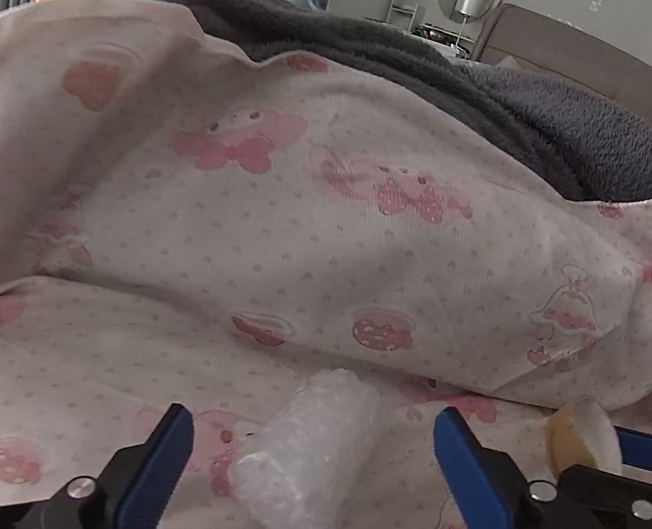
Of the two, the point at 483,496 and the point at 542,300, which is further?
the point at 542,300

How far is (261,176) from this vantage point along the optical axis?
0.183 m

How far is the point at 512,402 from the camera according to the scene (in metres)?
0.198

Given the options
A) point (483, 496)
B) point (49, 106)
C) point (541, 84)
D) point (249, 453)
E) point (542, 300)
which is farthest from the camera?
point (541, 84)

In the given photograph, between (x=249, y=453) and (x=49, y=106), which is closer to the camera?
(x=249, y=453)

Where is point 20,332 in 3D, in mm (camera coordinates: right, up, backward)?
(-153, -29, -149)

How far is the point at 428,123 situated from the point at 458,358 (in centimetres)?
14.6

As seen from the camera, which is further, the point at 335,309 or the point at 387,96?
the point at 387,96

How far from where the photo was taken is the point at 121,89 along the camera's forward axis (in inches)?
6.00

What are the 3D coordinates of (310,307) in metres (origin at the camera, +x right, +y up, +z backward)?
(-0.007, -0.019, -0.175)

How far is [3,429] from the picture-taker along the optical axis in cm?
11.0

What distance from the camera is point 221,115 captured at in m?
0.195

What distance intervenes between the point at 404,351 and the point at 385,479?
6.4 centimetres

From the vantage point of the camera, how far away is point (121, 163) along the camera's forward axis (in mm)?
177

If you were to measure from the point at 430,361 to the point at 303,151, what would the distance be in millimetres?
121

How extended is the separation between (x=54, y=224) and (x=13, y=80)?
8.0cm

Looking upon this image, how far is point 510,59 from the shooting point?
1.404 meters

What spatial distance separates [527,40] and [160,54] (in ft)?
6.668

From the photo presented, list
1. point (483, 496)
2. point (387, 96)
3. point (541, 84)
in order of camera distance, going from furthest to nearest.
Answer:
point (541, 84) > point (387, 96) > point (483, 496)

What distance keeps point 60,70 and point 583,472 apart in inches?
10.93

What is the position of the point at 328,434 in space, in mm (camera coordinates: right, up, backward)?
(1, -53, -114)

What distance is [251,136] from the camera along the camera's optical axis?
190 millimetres

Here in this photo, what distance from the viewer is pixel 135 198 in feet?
0.565
